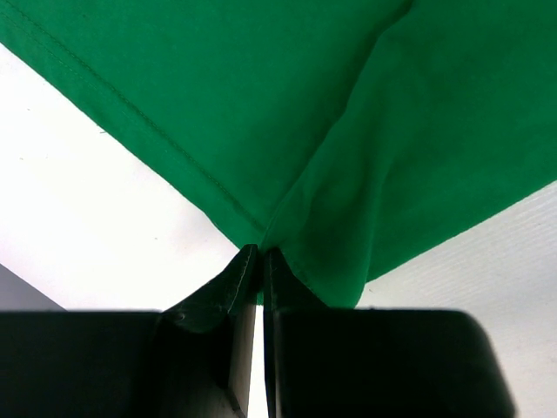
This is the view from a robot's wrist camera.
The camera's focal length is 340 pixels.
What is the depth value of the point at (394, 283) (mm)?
177
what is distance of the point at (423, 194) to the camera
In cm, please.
14.2
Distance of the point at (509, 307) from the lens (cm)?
16.8
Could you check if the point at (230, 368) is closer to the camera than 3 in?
yep
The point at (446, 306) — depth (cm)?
17.7
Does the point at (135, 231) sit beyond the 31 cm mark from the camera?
nope
